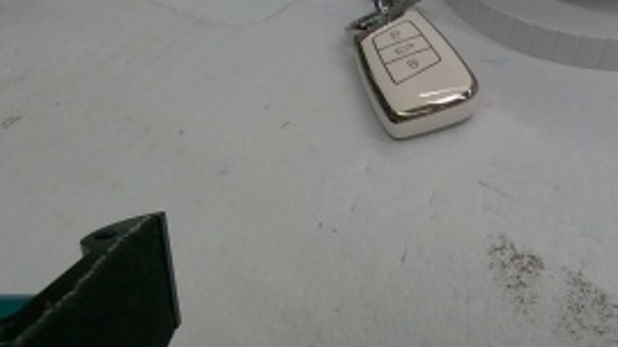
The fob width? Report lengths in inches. Maybe 1.5 in.
